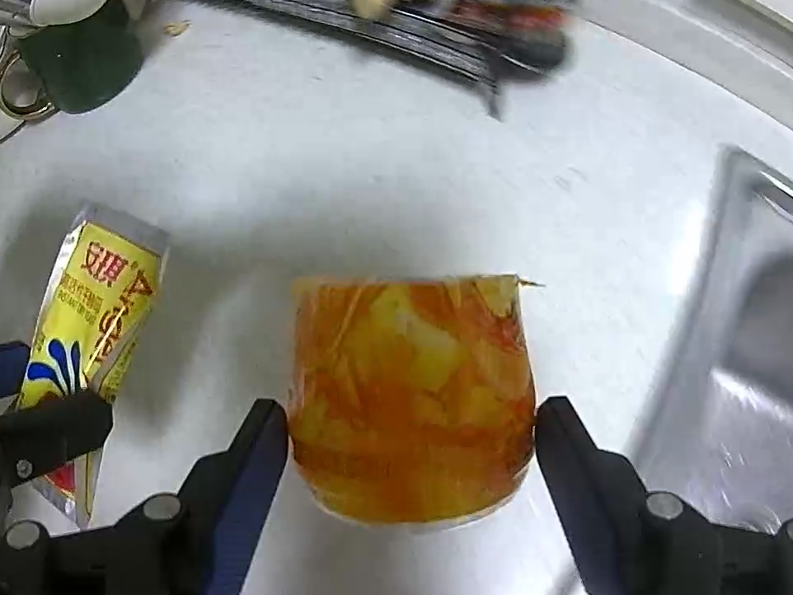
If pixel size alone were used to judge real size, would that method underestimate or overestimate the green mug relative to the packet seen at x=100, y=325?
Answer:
underestimate
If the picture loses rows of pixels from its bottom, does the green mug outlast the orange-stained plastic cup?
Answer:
yes
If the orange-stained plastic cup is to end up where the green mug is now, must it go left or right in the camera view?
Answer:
left
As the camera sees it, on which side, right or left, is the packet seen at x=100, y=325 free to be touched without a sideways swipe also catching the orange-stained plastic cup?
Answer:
left
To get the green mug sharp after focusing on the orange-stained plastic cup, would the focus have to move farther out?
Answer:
yes
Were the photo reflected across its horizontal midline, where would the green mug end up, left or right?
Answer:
left
